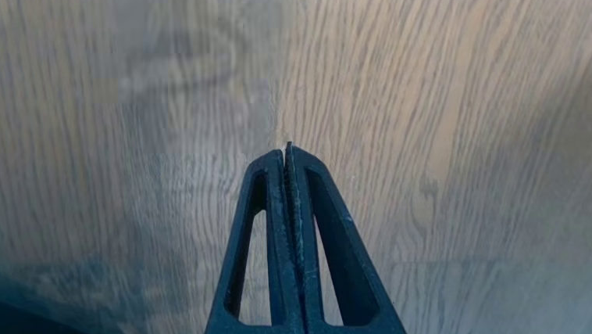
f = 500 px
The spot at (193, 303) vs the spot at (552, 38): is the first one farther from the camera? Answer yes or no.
Yes.
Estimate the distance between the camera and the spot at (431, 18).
400mm.
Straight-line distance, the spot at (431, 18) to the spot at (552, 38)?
100mm.
